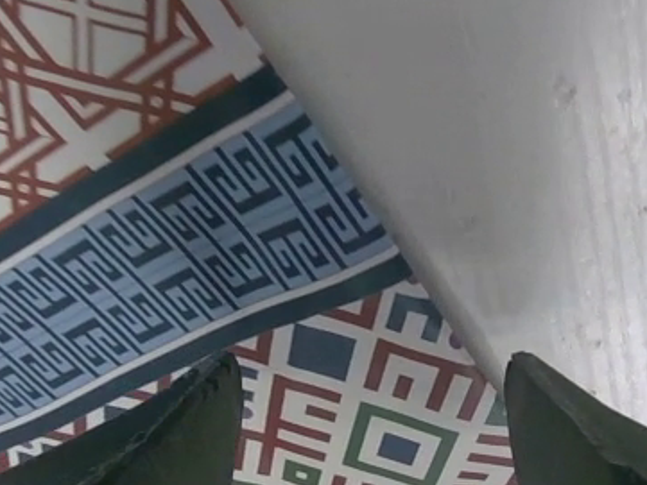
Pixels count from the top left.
Q: 36 centimetres: is the spot at (115, 237) farther than that from the camera? (yes/no)
A: no
Q: Say which is more distant from the camera: the spot at (316, 49) or the spot at (418, 374). Tell me briefly.
A: The spot at (418, 374), by depth.
Q: What distance separates the spot at (250, 417) from the camera? I need it in cm. Tell me briefly.
A: Close to 17.8 centimetres.
Q: Report the depth value at the spot at (232, 267). I need it in cm. Answer in a sentence.
A: It's 15.3 centimetres away.
Q: Can you tell how far the spot at (389, 72) is from the camera? I need it in cm. Tell me briefly.
A: Maybe 12.6 centimetres.
Q: What's the camera depth reading for the spot at (289, 267)? I need it in cm. Answer in a sentence.
A: The camera is 15.1 centimetres from the spot at (289, 267).
Q: distance from the spot at (418, 374) to the spot at (289, 267)? I need it in cm. Answer in a sentence.
A: My estimate is 4.2 centimetres.
